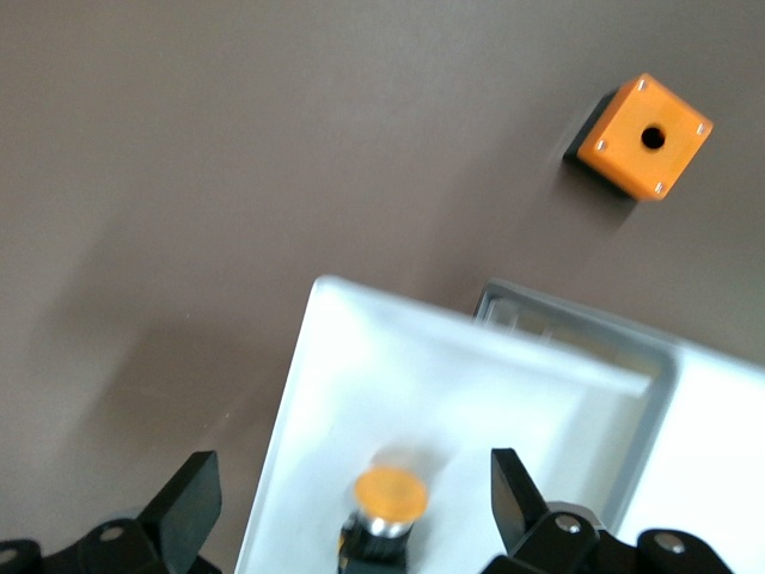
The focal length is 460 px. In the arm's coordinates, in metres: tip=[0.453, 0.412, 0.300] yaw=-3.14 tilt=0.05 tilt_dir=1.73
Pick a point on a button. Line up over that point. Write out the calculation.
Button: at (392, 496)
Where the gripper would land: (362, 372)
Error right in the picture ≈ 0.015 m
Error up in the picture ≈ -0.067 m
Picture right, in the arm's axes = (cos(yaw), sin(yaw)) = (cos(-3.14), sin(-3.14)) = (-1.000, -0.002)
Picture up, in the arm's axes = (-sin(yaw), cos(yaw)) = (0.002, -1.000)
Move = error right · picture right + error up · picture up = 0.015 · (-1.000, -0.002) + (-0.067) · (0.002, -1.000) = (-0.015, 0.067) m
Target = tip + move = (0.453, 0.412) + (-0.015, 0.067) = (0.438, 0.479) m
Distance to move = √((-0.015)² + 0.067²) = 0.069 m
Lined up before the move (within 0.02 m)? 0.069 ≥ 0.02, so no
